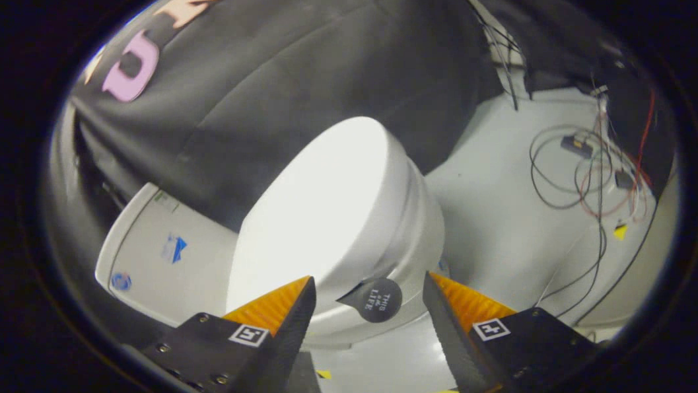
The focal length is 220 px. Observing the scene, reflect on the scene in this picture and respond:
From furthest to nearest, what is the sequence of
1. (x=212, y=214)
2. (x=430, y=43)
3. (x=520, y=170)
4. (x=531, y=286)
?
(x=212, y=214), (x=520, y=170), (x=430, y=43), (x=531, y=286)

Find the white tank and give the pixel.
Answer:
(165,249)

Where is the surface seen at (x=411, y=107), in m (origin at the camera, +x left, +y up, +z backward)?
(-0.194, 0.329, -0.625)

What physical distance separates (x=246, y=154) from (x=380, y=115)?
17.71 inches

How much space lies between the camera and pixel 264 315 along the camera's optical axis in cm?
8.9

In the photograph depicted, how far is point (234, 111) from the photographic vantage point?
0.540m

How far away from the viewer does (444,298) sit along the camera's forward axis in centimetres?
10.0

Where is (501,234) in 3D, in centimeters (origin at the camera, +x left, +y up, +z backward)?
(-45.0, -13.2, -52.1)

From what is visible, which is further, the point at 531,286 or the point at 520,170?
the point at 520,170

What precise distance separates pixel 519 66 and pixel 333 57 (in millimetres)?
981

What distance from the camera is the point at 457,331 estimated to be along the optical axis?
0.224 feet

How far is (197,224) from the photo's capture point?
438mm

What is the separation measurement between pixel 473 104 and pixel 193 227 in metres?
1.061

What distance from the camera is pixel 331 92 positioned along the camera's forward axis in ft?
1.827

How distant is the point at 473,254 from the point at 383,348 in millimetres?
414

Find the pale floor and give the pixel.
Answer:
(495,216)

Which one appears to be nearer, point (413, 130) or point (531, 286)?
point (531, 286)

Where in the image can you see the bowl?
[426, 229]

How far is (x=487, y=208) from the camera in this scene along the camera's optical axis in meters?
0.602

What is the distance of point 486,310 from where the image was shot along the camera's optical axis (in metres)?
0.079
